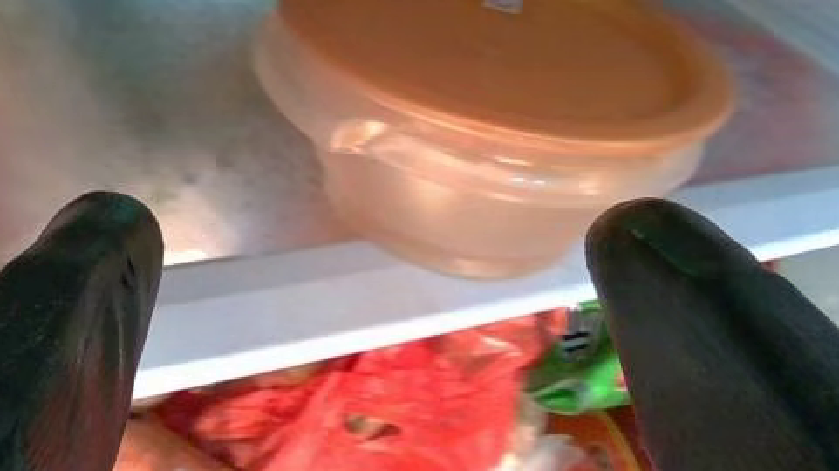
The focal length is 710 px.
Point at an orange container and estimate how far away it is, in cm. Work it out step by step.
Pixel: (496, 98)
Edges: (269, 16), (667, 193)
Span in pixels = sqrt((667 - 269)^2 + (193 - 16)^2) = 436 px
Physical span: about 12.0 cm
Distance = focal length * physical span / span in pixels = 710 * 12.0 / 436 = 19.5 cm
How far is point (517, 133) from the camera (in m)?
0.167
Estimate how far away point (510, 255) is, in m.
0.195
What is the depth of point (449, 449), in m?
0.339
